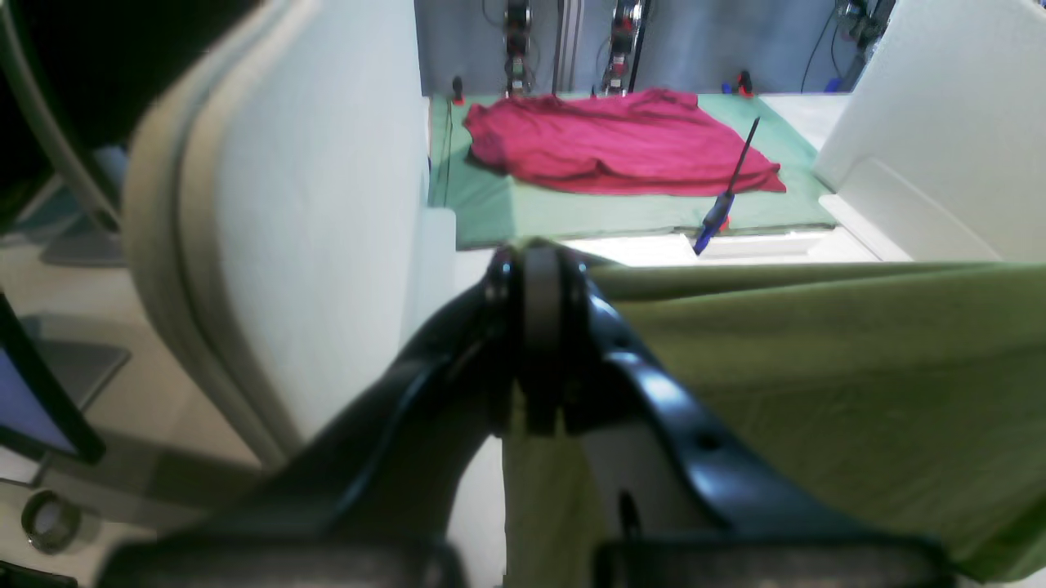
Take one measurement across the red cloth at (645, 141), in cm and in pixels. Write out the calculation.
True size ~ 62.3 cm
Edges: (472, 138), (742, 143)
Size in the image = sqrt((742 - 472)**2 + (143 - 138)**2) = 270 px
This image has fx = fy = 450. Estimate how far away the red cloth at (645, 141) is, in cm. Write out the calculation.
Depth = focal length * true size / size in the image = 450 * 62.3 / 270 = 103.8 cm
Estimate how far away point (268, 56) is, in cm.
17.7
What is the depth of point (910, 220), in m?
0.74
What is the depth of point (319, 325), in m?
0.23
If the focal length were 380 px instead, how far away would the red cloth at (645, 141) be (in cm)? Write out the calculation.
Depth = focal length * true size / size in the image = 380 * 62.3 / 270 = 87.7 cm
